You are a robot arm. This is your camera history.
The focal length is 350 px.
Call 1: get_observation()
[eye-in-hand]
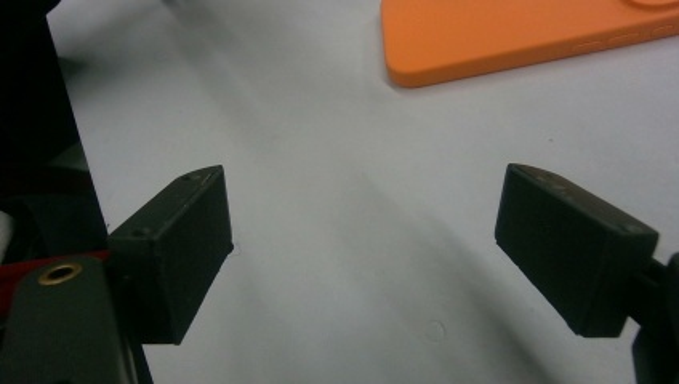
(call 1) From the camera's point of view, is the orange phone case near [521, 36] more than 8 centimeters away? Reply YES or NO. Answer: YES.
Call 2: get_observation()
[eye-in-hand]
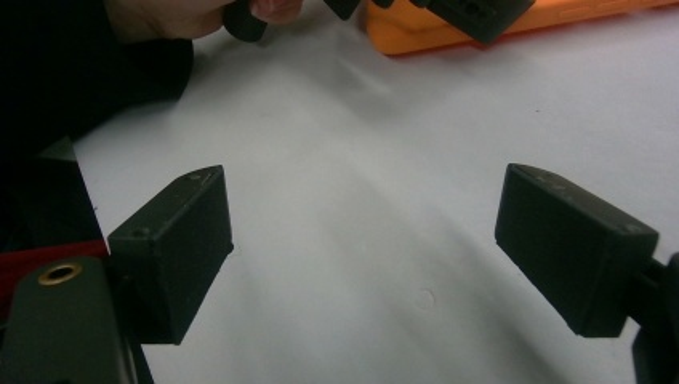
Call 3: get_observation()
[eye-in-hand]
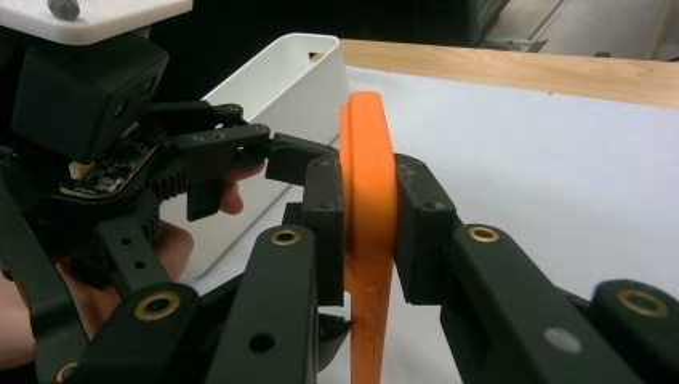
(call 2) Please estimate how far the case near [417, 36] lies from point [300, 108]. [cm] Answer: 7
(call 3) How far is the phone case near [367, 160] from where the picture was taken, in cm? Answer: 9
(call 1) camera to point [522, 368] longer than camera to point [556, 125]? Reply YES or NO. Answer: NO.
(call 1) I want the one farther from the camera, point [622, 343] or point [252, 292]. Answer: point [252, 292]
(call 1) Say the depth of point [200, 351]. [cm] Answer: 14
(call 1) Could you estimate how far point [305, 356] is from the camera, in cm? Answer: 13
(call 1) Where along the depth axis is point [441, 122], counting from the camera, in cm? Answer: 16
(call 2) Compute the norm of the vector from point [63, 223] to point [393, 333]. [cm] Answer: 19
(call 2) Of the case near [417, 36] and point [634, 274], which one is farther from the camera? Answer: case near [417, 36]
